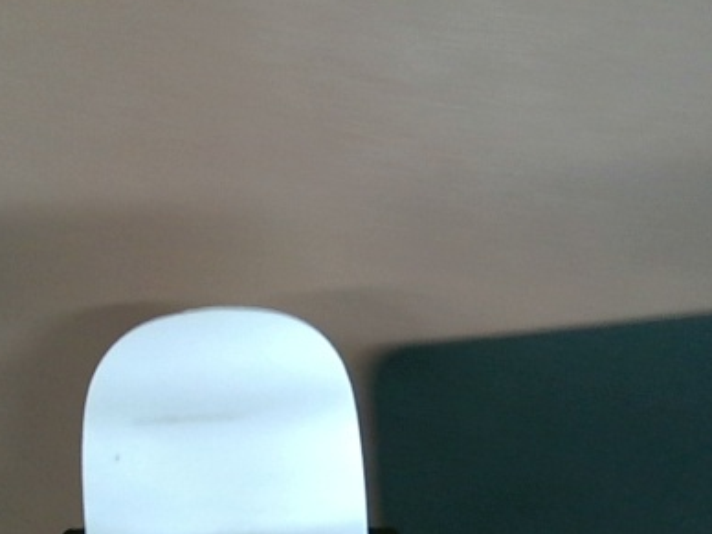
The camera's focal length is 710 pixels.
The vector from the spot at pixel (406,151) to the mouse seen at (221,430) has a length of 94 mm.
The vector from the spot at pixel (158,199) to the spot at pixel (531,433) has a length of 130 mm.
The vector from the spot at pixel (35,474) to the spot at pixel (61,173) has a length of 85 mm.
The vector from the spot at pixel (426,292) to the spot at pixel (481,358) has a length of 27 mm.
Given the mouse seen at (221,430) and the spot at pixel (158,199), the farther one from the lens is the spot at pixel (158,199).
